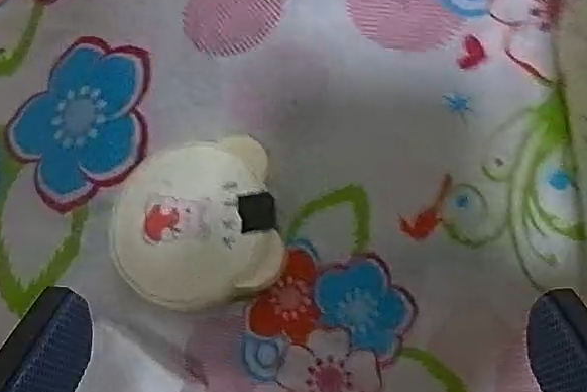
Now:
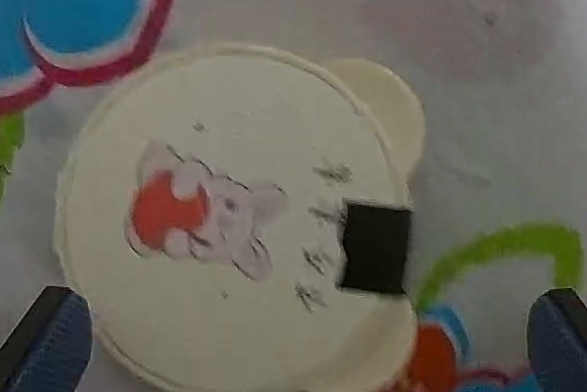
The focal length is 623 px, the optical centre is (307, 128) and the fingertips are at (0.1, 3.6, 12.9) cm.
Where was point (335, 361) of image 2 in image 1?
[246, 268]
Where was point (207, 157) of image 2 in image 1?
[174, 194]
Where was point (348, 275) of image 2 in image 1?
[244, 227]
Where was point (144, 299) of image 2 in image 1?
[156, 264]
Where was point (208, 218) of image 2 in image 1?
[179, 219]
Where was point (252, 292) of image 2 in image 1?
[203, 247]
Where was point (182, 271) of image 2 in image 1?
[170, 246]
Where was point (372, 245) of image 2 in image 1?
[252, 211]
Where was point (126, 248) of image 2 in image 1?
[144, 244]
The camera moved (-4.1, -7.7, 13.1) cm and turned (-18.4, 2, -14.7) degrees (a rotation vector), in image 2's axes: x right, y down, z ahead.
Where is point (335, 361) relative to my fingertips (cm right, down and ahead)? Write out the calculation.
Same point in image 1: (246, 268)
Lens distortion: large, but it mostly cancels out here
Corrected for the turn = (246, 268) rotated by (18.4, -2, 14.7) degrees = (217, 45)
Parallax in y = 45 − 361 = -316 px
Pixels from centre = 45 − 128 = -83 px
Depth = (focal length × move down − pixels from centre × move ahead) ÷ parallax = (623 × (-7.7) − (-83) × 13.1) ÷ (-316) = (-4797.1 − (-1087.3)) ÷ (-316) = -3709.8 ÷ (-316) = 11.7 cm
Right of the camera ≈ 0.5 cm
Down from the camera ≈ 4.6 cm
Offset = (right, down, depth) − fingertips = (0.5, 4.6, 11.7) − (0.1, 3.6, 12.9) = (0.4, 1.0, -1.2) cm
Would the fingertips close on that exact spot? yes
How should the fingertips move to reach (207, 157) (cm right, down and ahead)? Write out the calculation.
Same point in image 1: (174, 194)
Lens distortion: small
Corrected for the turn = (174, 194) rotated by (18.4, -2, 14.7) degrees = (161, -47)
Parallax in y = -47 − 157 = -204 px
Pixels from centre = -47 − 128 = -175 px
Depth = (focal length × move down − pixels from centre × move ahead) ÷ parallax = (623 × (-7.7) − (-175) × 13.1) ÷ (-204) = (-4797.1 − (-2292.5)) ÷ (-204) = -2504.6 ÷ (-204) = 12.3 cm
Right of the camera = (x − centre x) × depth ÷ focal length = (207 − 307) × 12.3 ÷ 623 = -2.0 cm
Down from the camera = (y − centre y) × depth ÷ focal length = (157 − 128) × 12.3 ÷ 623 = 0.6 cm
Offset = (right, down, depth) − fingertips = (-2.0, 0.6, 12.3) − (0.1, 3.6, 12.9) = (-2.1, -3.0, -0.6) cm
Would the fingertips close on that exact spot? no
